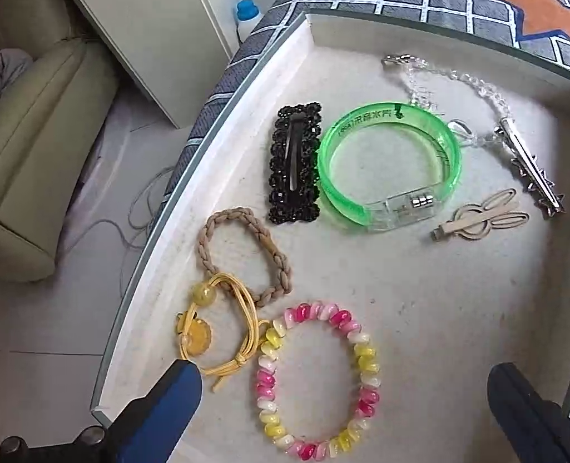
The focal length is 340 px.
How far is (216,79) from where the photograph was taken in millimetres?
866

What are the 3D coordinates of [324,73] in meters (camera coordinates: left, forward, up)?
(-0.024, 0.224, 0.113)

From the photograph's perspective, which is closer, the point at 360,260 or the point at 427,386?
the point at 427,386

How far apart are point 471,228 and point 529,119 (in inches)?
3.70

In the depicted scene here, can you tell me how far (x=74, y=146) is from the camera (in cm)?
85.5

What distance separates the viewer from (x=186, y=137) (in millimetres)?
1014

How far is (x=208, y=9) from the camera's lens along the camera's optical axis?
2.140 feet

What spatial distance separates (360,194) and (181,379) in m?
0.129

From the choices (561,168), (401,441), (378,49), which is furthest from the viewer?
(378,49)

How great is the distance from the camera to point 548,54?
0.624ft

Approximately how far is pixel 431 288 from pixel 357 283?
3.6cm

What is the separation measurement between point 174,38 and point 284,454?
0.858 m

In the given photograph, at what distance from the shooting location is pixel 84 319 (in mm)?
883

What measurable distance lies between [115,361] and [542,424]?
186 millimetres

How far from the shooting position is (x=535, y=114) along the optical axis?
17.0 centimetres

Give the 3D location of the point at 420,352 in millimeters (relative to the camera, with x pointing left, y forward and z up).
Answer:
(-62, 143, -56)

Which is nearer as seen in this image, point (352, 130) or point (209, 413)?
point (209, 413)

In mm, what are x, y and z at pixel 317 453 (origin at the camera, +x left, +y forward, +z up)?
(-11, 132, -101)

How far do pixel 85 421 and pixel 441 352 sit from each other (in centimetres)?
105.2

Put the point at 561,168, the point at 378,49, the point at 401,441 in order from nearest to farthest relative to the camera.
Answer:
1. the point at 401,441
2. the point at 561,168
3. the point at 378,49

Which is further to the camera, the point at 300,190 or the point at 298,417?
the point at 300,190

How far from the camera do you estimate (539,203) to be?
0.150 m

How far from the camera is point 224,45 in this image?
0.759 meters
